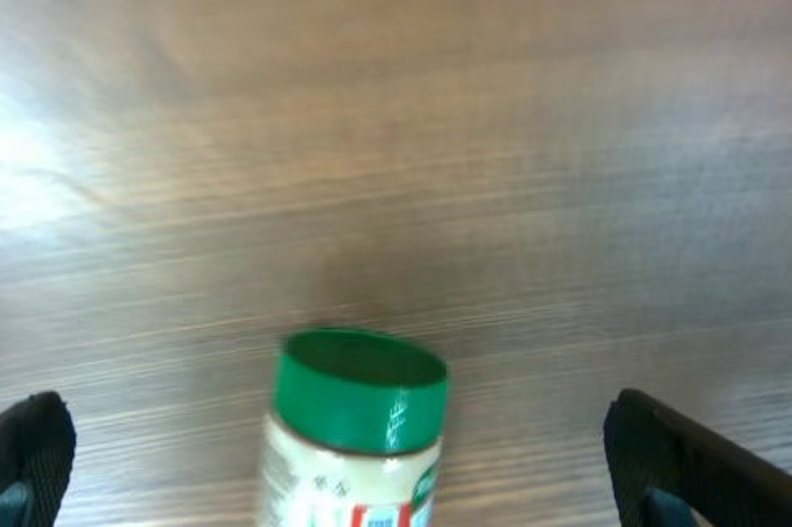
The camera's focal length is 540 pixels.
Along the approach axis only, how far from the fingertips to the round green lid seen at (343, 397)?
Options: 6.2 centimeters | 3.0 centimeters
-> 6.2 centimeters
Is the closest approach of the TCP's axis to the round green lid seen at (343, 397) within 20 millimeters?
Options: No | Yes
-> No
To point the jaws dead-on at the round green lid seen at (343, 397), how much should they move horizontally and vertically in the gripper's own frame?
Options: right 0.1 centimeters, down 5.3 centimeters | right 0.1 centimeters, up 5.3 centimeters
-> right 0.1 centimeters, down 5.3 centimeters
